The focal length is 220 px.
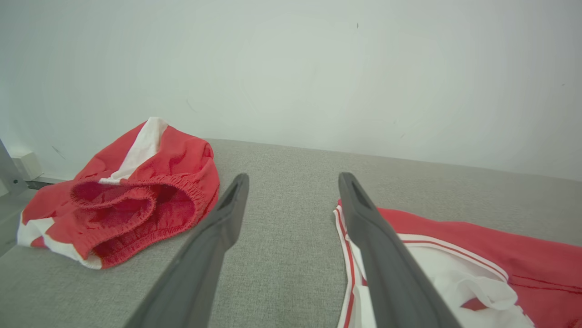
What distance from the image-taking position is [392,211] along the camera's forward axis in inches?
10.56

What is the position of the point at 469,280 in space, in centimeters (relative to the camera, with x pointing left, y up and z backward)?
(-15.0, -9.1, -18.1)

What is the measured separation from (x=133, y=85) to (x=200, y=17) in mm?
252

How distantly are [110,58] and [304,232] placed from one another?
656 mm

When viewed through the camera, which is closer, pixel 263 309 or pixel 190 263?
pixel 190 263

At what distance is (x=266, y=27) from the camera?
19.53 inches

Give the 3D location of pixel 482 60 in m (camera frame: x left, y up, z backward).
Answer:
(-0.458, 0.271, -0.509)

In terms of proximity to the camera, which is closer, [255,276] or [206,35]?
[255,276]

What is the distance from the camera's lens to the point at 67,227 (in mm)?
189

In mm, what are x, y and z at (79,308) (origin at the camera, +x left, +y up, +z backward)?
(173, -111, -169)

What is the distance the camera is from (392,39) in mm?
498

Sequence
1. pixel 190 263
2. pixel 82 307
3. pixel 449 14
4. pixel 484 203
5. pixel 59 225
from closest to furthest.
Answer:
pixel 190 263 < pixel 82 307 < pixel 59 225 < pixel 484 203 < pixel 449 14

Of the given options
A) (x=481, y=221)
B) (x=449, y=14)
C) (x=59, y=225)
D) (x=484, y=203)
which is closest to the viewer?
(x=59, y=225)

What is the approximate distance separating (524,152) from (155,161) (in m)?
0.91

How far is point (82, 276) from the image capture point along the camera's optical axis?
191mm

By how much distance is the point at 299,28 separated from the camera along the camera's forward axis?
0.49m

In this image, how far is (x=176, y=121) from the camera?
1.984ft

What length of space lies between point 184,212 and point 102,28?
1.901 ft

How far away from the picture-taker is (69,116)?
60.7cm

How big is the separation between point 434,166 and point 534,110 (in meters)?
0.41

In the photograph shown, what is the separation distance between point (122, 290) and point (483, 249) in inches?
13.77

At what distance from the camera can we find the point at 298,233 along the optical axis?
9.63 inches

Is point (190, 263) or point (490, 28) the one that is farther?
point (490, 28)
